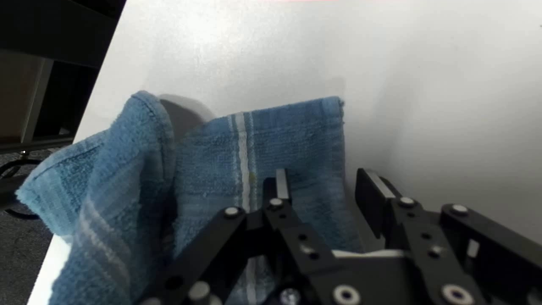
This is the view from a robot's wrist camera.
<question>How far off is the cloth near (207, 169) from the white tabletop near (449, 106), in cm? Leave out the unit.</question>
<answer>14.1</answer>
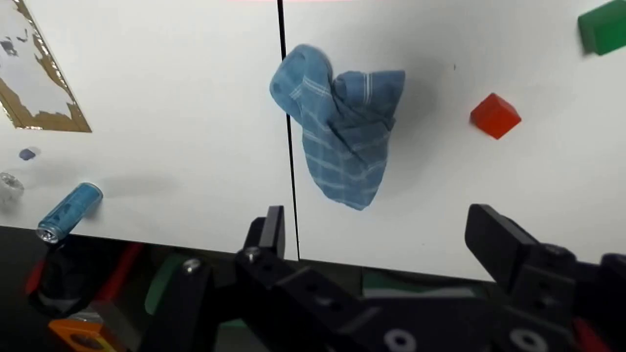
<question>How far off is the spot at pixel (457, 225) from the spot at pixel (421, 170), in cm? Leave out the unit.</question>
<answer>19.1</answer>
